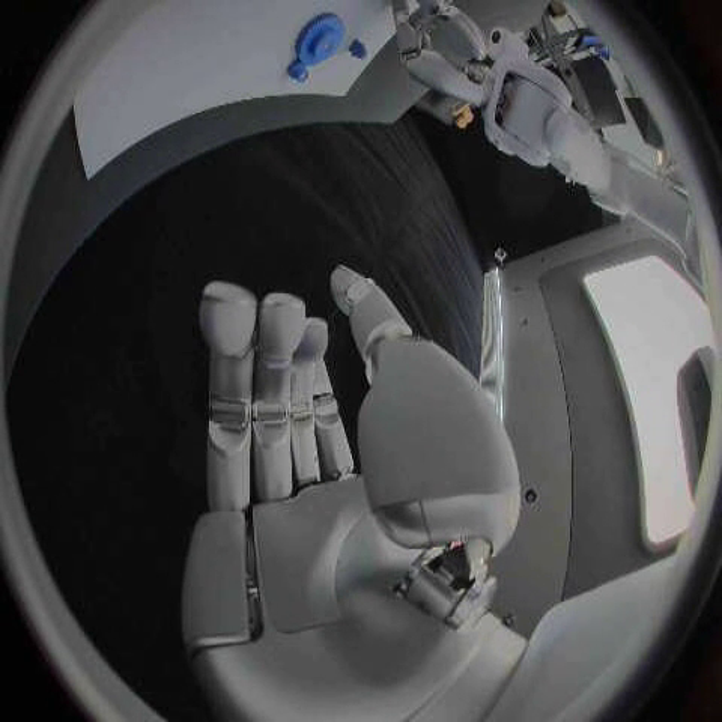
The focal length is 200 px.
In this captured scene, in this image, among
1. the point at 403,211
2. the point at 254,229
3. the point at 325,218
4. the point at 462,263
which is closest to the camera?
the point at 254,229

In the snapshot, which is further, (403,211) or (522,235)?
(522,235)

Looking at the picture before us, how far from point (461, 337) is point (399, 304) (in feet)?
2.705

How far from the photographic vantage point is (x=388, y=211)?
86.7 centimetres

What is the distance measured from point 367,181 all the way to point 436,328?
2.466 ft

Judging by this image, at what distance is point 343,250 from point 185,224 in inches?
19.45

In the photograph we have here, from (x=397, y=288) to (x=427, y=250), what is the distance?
1.439 feet

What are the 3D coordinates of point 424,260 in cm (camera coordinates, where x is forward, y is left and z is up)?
(108.5, -40.3, 46.1)

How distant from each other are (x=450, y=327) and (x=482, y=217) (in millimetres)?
1440

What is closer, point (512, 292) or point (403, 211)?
point (403, 211)

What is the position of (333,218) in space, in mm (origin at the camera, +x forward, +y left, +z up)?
(641, 78, 395)

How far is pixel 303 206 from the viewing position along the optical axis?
0.556m

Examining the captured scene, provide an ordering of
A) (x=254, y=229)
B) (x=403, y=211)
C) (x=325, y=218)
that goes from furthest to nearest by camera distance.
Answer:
(x=403, y=211), (x=325, y=218), (x=254, y=229)

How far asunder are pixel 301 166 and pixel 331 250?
26.3 centimetres

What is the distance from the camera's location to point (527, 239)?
1.719 metres

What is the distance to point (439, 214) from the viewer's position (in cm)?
131.0

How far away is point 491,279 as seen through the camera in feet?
7.256

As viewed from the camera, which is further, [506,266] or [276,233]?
[506,266]

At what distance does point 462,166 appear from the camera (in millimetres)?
1458

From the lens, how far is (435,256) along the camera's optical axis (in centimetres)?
119.4

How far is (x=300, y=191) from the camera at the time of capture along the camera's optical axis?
54.7cm

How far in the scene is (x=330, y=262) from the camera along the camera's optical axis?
0.630 m

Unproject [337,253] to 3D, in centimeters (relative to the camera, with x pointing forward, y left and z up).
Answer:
(65.4, 6.0, 29.1)
